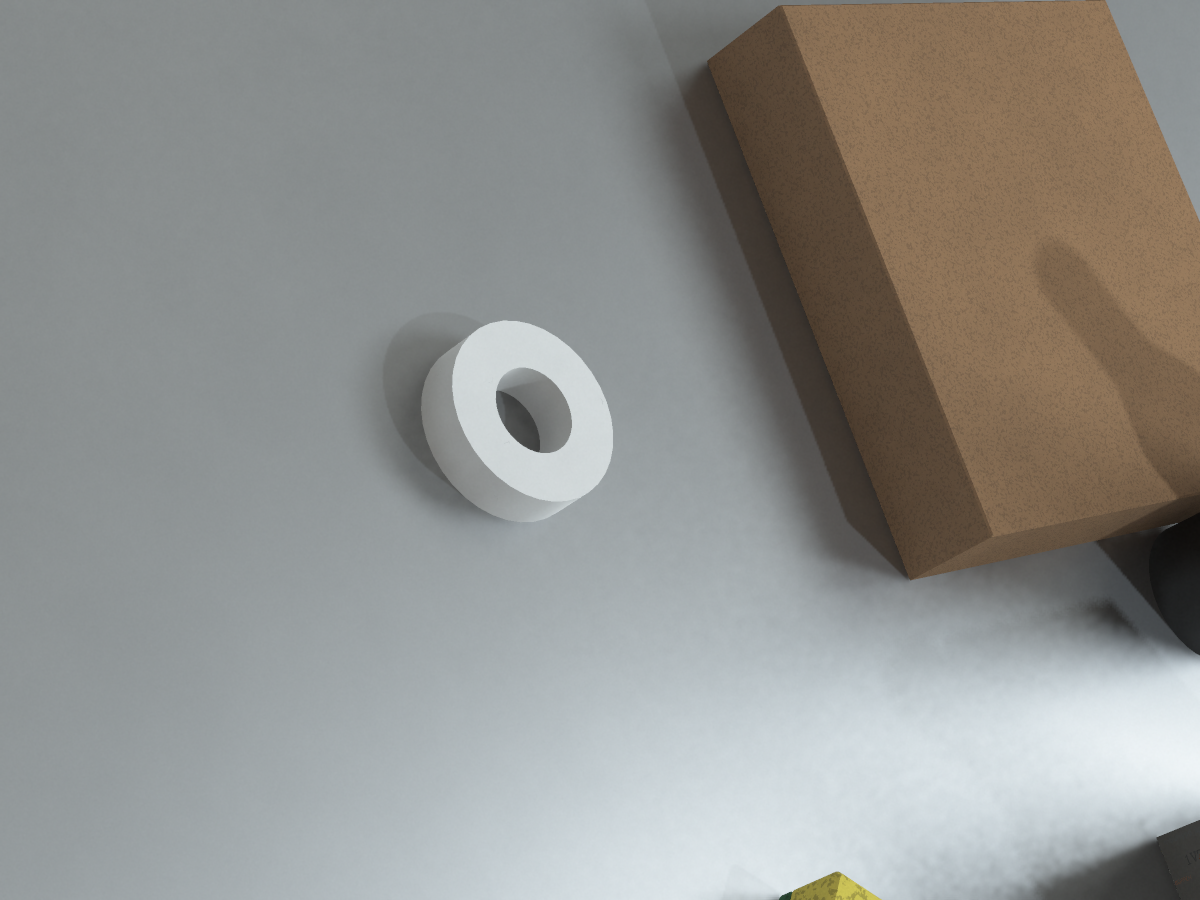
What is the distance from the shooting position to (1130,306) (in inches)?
47.40

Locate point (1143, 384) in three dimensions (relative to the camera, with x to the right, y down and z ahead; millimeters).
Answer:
(217, -26, 1189)

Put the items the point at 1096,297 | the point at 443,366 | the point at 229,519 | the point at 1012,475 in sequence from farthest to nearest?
the point at 1096,297
the point at 1012,475
the point at 443,366
the point at 229,519

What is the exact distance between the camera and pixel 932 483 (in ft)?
3.657

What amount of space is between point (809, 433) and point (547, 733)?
19.5 centimetres

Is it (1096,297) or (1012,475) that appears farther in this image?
(1096,297)

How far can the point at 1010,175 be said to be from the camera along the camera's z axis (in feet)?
3.903

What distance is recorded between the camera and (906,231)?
1136mm

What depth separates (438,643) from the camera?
0.978 metres

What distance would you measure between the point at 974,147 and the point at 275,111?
30.3 cm

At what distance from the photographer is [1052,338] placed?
116.5cm

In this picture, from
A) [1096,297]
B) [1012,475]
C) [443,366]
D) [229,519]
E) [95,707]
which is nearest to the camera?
[95,707]

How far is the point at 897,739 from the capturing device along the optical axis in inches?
42.96

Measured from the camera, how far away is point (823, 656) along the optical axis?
1.085 m

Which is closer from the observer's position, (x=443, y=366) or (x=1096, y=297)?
(x=443, y=366)

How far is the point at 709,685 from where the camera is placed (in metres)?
1.045

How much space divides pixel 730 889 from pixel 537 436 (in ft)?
0.559

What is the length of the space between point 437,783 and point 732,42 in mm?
354

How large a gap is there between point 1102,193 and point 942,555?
197 millimetres

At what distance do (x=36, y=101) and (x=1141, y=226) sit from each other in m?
0.485

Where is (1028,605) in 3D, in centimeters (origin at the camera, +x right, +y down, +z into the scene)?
(16.8, 6.1, 116.5)

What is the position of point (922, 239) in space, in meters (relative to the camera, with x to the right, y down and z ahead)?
(0.123, -0.081, 1.140)
